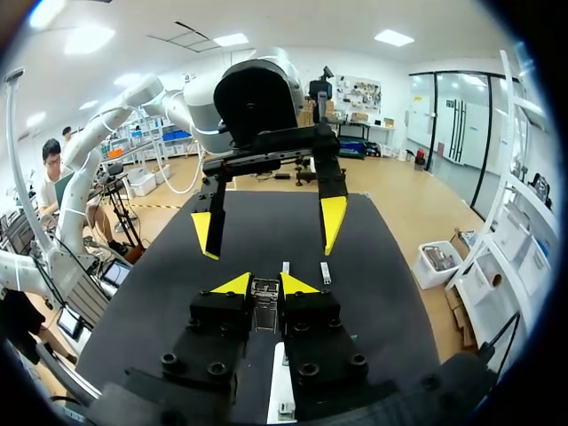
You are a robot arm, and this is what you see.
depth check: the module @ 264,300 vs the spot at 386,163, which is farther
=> spot at 386,163
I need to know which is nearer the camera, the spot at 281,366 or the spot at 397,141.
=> spot at 281,366
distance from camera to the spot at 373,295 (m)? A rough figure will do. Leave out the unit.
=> 0.30
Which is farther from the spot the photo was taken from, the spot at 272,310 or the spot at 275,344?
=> spot at 275,344
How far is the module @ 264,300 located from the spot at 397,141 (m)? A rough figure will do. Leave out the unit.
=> 4.55
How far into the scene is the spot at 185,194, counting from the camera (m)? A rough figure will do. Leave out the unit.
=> 2.36
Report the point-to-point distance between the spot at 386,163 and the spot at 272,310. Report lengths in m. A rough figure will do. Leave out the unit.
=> 3.82
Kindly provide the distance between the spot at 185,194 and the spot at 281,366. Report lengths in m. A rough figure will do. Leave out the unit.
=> 2.50
